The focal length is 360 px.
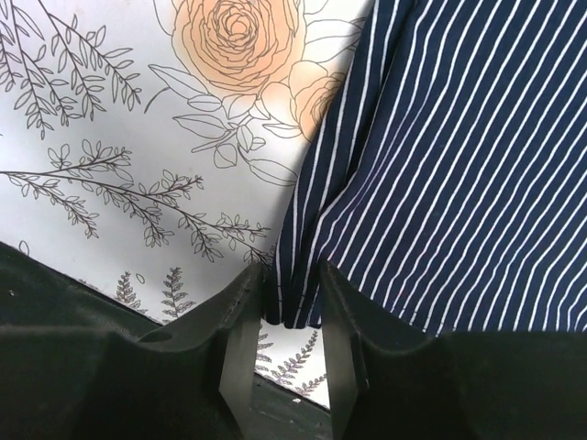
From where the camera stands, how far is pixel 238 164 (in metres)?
0.13

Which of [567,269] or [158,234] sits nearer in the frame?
[158,234]

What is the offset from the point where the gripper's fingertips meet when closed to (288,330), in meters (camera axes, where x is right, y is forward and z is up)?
(-0.001, 0.020, -0.031)

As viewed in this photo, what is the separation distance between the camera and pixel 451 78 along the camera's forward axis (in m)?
0.13

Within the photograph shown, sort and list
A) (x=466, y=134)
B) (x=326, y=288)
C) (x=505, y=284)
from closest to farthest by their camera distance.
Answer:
(x=326, y=288)
(x=466, y=134)
(x=505, y=284)

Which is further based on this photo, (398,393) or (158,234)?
(158,234)

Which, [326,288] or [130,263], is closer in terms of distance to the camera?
[326,288]

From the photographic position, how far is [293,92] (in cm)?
12.5

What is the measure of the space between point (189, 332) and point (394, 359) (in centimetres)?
4.8

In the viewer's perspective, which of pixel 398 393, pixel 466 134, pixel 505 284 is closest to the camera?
pixel 398 393

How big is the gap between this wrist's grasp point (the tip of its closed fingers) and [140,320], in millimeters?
70

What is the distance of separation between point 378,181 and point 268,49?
0.06 meters

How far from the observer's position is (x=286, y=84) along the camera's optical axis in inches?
4.86

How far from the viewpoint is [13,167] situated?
123mm

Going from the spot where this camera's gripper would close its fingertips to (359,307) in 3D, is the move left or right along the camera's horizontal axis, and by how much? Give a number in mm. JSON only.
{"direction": "right", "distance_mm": 19}

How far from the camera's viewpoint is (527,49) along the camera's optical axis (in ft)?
0.42

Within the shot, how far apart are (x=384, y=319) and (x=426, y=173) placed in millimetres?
75

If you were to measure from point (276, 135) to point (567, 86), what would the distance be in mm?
112

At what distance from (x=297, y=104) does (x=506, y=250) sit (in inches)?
4.52

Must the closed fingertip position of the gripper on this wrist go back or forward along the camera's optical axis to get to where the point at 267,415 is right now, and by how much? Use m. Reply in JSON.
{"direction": "forward", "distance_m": 0.044}

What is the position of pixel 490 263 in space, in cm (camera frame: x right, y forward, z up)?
(8.9, 16.3, -1.8)

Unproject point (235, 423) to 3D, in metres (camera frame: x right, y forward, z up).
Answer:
(-0.013, 0.079, -0.044)

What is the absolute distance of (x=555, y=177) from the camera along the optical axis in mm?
150

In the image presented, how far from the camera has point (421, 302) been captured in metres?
0.17

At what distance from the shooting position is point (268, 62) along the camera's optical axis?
120 millimetres

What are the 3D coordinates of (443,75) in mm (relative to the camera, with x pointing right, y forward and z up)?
(53, 127, 53)
